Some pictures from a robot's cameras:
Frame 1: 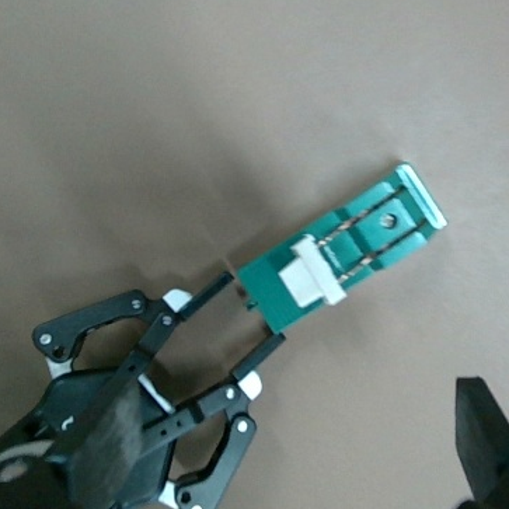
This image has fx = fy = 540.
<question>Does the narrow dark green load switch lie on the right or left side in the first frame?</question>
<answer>right</answer>
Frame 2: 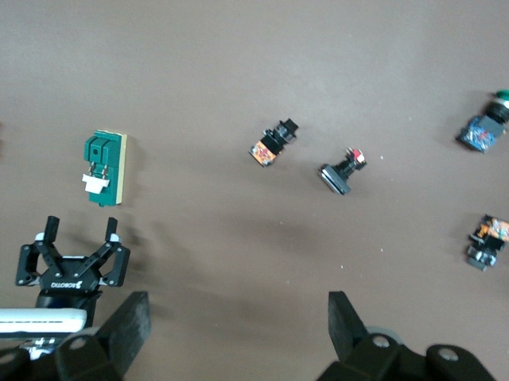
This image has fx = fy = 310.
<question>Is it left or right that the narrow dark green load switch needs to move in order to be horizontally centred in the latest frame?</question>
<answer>right</answer>
